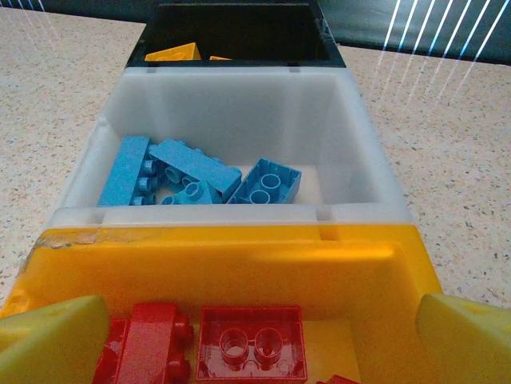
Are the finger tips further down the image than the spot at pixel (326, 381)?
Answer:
no
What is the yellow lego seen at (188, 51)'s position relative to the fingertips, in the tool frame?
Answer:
left: 6.0 cm / up: 6.5 cm / forward: 22.0 cm
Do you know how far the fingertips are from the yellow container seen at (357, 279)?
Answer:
approx. 5.7 cm
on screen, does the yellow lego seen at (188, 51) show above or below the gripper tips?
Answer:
above
